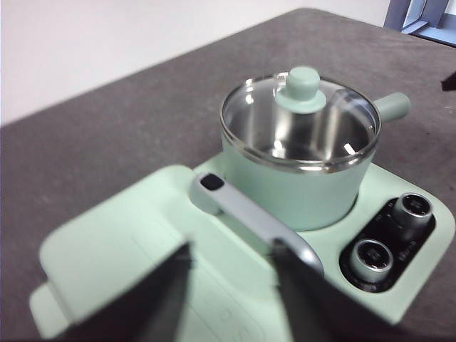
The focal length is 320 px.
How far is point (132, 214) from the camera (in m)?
0.311
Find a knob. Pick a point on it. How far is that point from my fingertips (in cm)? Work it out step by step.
Where the fingertips would meet: at (233, 236), depth ≈ 13.3 cm
Knob: at (371, 259), depth ≈ 29.2 cm
Forward = object depth - fingertip depth = 29.2 - 13.3 = 15.9 cm
Right of the fingertips ≈ 12.4 cm
Down from the fingertips ≈ 5.2 cm
Distance = √(forward² + right² + down²) = √(15.9² + 12.4² + 5.2²) = 20.8 cm
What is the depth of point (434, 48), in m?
0.792
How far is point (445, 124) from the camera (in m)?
0.565
